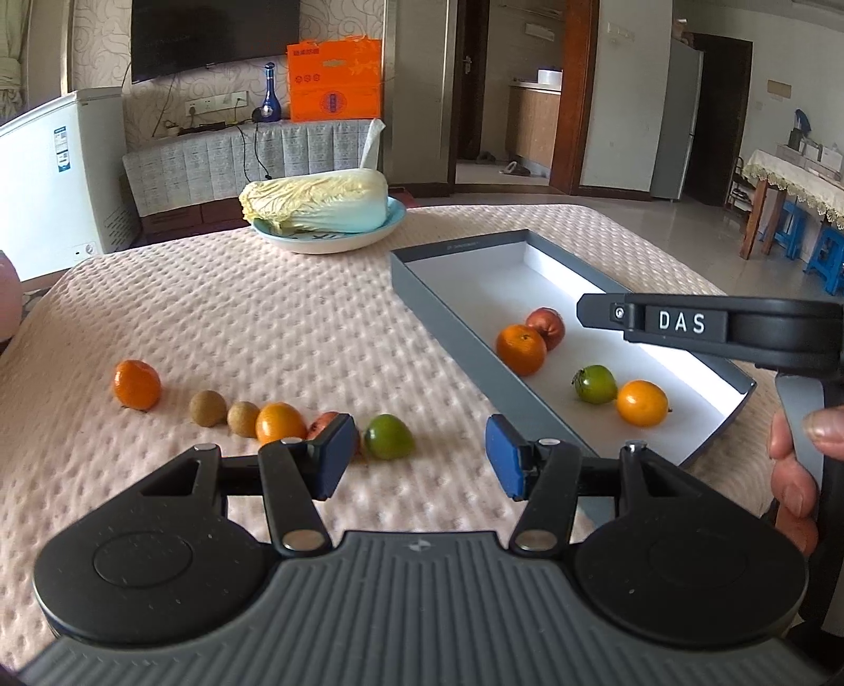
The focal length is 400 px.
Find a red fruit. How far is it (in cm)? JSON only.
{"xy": [546, 327], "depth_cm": 29.8}
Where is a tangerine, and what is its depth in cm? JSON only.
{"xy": [137, 385], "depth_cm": 22.7}
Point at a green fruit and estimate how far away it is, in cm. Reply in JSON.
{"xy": [594, 383], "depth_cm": 25.1}
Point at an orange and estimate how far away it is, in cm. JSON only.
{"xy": [642, 403], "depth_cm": 23.1}
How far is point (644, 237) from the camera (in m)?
2.111
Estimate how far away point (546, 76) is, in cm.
265.7
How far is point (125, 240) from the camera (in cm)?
150.7
